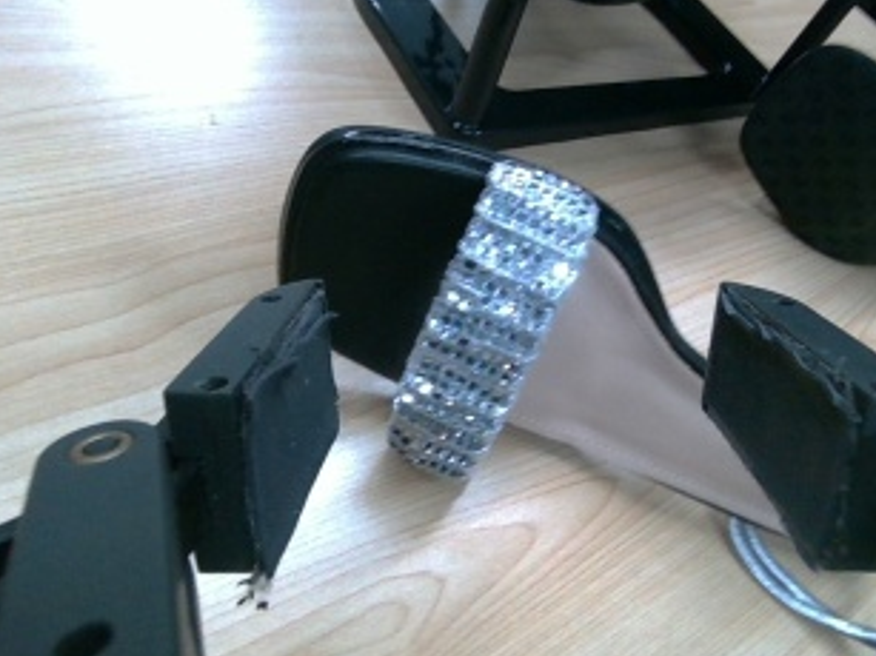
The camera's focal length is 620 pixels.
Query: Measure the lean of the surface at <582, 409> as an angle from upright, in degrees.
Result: 20°.
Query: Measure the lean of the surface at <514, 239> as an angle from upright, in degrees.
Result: 52°.
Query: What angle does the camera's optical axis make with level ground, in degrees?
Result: 55°.
